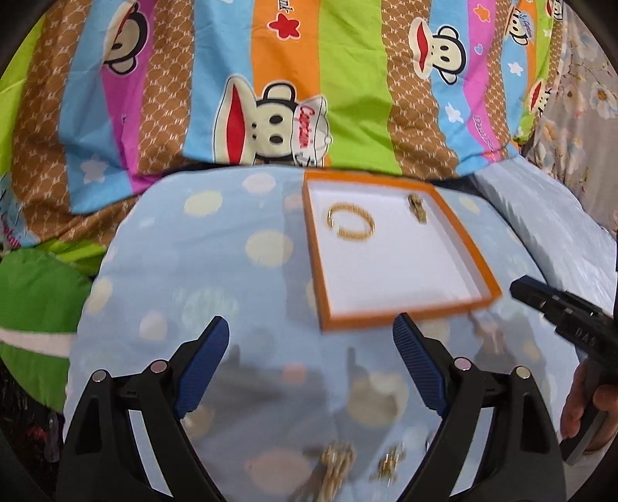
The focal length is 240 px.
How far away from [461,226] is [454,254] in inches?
1.56

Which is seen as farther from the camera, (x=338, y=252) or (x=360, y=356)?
(x=338, y=252)

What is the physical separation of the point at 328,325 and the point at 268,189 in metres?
0.208

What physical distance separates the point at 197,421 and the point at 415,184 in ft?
1.301

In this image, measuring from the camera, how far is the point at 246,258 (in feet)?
0.769

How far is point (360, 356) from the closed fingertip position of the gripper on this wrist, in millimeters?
85

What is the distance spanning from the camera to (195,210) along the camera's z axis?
0.893 ft

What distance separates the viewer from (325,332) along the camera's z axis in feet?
0.631

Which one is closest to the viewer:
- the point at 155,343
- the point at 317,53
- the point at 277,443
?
the point at 277,443

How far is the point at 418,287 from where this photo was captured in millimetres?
236

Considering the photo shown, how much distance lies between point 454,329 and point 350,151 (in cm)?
36.1

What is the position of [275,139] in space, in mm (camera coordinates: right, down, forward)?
(-57, -190, 374)

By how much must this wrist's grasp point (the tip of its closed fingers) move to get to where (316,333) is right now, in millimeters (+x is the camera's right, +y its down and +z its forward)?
(7, 34, 61)

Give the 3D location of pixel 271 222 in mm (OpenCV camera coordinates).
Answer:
(-43, -33, 273)

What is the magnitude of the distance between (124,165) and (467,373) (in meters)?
0.562

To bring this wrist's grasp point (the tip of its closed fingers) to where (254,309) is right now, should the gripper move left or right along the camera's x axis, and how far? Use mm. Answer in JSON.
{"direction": "left", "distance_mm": 47}

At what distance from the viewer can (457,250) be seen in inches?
11.04

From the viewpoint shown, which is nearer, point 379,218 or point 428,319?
point 428,319

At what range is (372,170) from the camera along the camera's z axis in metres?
0.435

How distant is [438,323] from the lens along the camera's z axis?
206mm

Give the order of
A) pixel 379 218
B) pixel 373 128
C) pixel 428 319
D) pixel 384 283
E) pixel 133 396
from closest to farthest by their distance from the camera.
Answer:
pixel 133 396 → pixel 428 319 → pixel 384 283 → pixel 379 218 → pixel 373 128

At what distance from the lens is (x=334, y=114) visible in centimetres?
39.7

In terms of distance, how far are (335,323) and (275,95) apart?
1.252 feet

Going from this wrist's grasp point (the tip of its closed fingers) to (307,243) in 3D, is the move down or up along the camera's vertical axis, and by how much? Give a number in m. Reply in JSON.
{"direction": "up", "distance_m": 0.043}

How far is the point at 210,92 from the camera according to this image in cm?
32.6

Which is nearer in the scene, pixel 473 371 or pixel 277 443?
pixel 473 371

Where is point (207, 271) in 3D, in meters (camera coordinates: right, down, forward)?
(-0.098, 0.020, 0.217)
